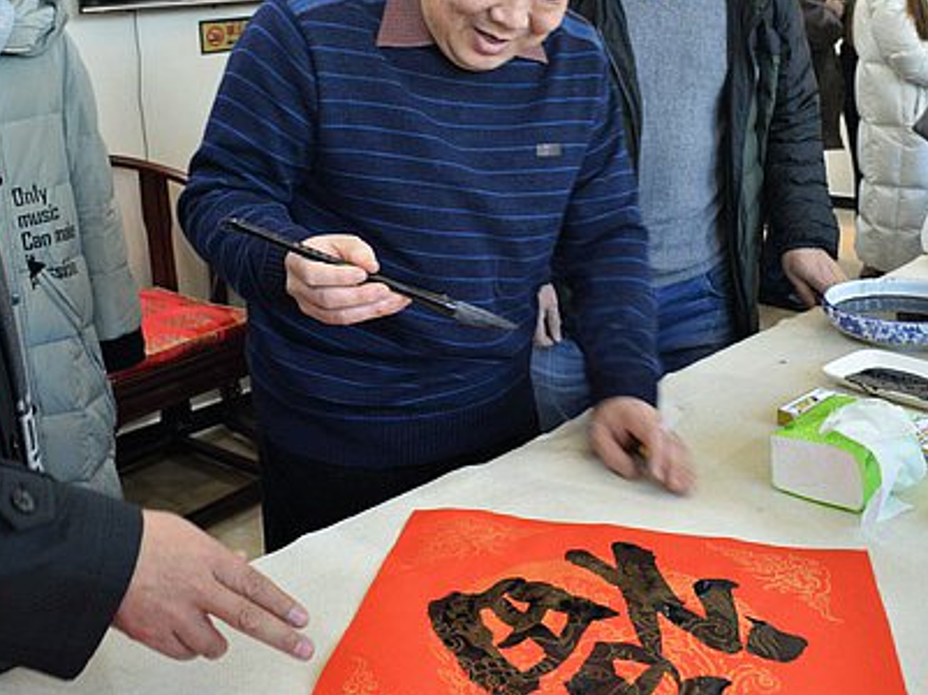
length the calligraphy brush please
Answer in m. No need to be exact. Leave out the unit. 0.3
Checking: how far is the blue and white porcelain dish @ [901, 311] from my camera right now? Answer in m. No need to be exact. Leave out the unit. 1.7
